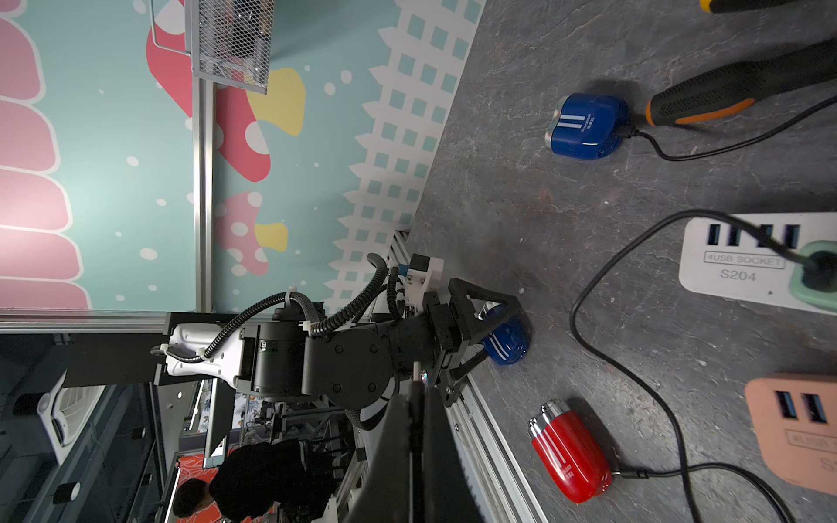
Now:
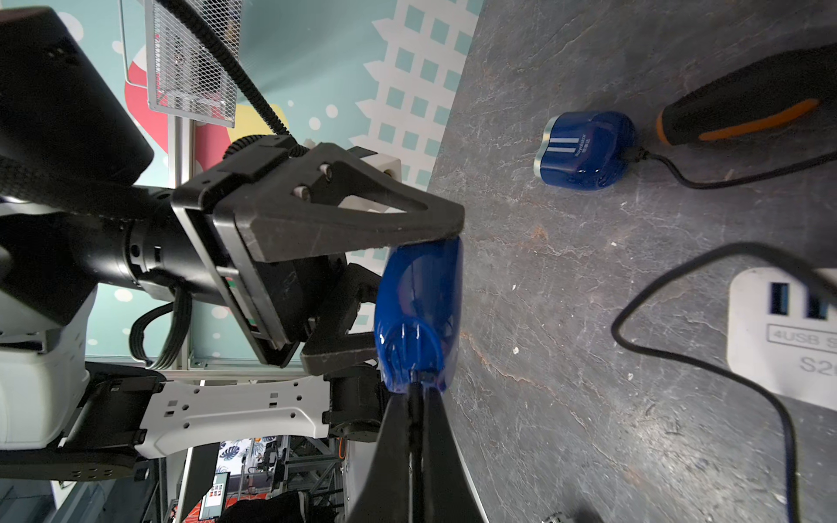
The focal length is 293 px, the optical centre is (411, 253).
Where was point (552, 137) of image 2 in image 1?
[562, 114]
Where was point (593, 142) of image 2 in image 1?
[596, 120]
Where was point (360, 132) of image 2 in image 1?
[372, 98]
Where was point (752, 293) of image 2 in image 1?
[698, 232]
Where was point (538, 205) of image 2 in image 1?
[544, 171]
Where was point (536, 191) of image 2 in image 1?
[544, 159]
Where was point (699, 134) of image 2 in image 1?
[675, 119]
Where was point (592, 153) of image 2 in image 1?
[595, 129]
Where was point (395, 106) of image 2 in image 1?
[405, 73]
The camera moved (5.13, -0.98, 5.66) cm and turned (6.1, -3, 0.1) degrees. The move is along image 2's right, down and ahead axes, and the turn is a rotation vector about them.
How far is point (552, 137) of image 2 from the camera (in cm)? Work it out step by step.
In image 1: (562, 114)
Lens distortion: small, but non-square pixels can throw off triangulation
Estimated depth ≈ 24.3 cm
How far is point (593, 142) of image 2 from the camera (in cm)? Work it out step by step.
In image 1: (596, 120)
Lens distortion: small, but non-square pixels can throw off triangulation
Estimated depth ≈ 21.2 cm
